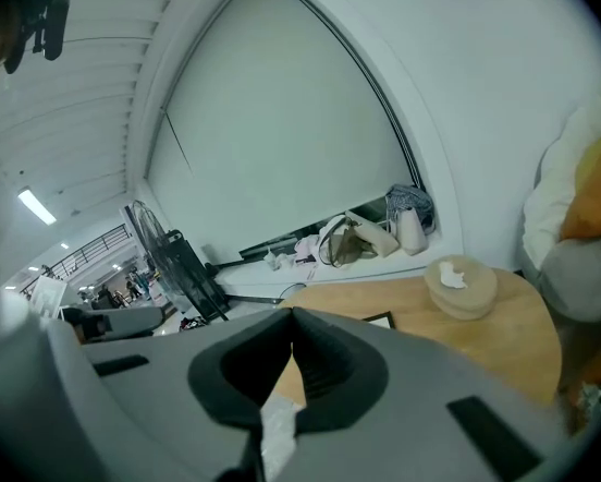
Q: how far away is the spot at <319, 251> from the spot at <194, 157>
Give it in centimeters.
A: Roughly 154.2 centimeters.
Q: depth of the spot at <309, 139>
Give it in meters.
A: It's roughly 0.894 meters from the lens.
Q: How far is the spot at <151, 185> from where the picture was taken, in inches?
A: The depth is 86.0 inches.
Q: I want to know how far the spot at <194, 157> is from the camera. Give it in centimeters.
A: Estimated at 136.3 centimeters.
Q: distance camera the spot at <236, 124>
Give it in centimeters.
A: I'd estimate 100.7 centimeters.
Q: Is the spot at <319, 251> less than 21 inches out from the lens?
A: No.
